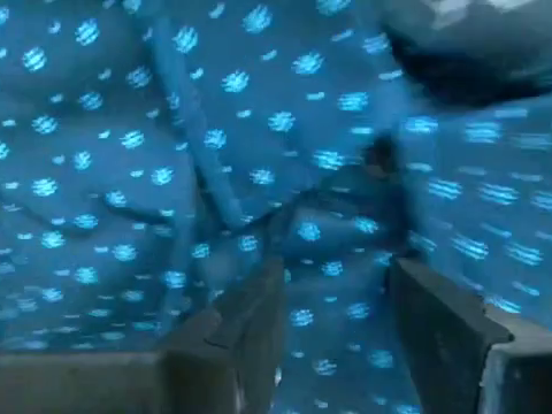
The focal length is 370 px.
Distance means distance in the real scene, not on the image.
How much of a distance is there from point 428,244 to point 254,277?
0.049 meters

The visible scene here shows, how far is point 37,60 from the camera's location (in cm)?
10.9

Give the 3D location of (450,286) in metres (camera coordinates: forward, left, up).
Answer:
(0.079, -0.038, -0.018)

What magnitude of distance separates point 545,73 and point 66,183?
0.140 meters

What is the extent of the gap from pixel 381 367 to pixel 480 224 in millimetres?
50

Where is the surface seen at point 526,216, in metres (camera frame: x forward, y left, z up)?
(0.098, -0.070, -0.003)

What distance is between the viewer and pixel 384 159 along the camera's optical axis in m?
0.103

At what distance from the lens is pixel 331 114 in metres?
0.102

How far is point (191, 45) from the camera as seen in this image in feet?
0.336

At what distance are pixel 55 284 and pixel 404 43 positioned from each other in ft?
0.434

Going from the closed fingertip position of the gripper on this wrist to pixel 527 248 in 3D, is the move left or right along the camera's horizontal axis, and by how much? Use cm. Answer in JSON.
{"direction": "right", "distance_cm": 5.2}

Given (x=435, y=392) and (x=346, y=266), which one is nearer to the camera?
(x=435, y=392)

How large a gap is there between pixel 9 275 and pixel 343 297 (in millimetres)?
114

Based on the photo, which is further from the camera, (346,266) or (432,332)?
(346,266)

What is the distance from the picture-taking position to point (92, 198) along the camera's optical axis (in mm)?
120

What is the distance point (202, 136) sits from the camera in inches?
4.27

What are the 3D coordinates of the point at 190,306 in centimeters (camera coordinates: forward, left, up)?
(12.4, 2.8, -3.2)

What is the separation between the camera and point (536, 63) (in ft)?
0.294

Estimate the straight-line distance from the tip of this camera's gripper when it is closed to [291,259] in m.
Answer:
0.015

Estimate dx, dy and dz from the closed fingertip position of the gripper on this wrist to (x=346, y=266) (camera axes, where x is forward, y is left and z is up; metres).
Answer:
(0.001, -0.002, 0.002)

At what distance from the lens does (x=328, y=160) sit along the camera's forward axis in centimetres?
10.5

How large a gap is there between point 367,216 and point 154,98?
7.1cm

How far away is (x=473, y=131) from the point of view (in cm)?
9.4

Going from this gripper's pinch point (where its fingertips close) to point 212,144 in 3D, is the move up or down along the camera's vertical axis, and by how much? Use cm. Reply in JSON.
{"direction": "up", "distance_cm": 3.7}

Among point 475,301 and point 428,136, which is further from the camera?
point 428,136
